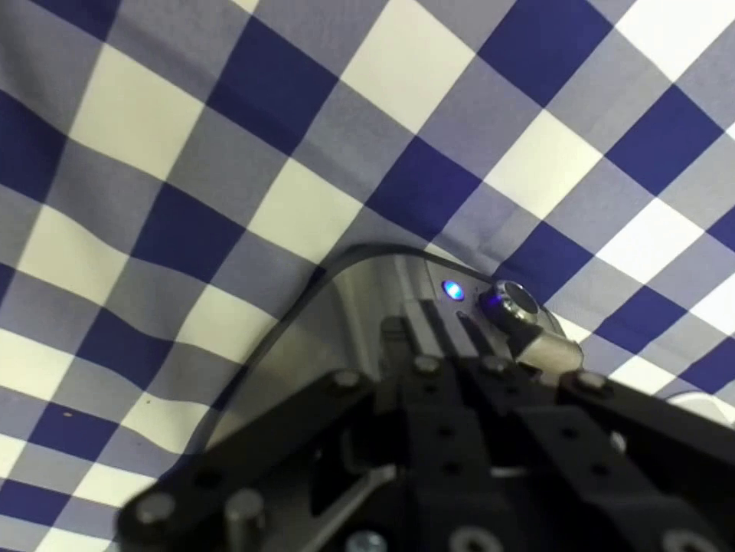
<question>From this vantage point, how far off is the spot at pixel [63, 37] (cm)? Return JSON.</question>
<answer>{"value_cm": 20.5}</answer>
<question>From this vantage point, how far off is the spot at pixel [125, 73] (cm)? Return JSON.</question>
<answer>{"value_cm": 21.7}</answer>
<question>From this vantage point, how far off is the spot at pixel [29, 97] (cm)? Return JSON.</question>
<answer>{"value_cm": 21.4}</answer>
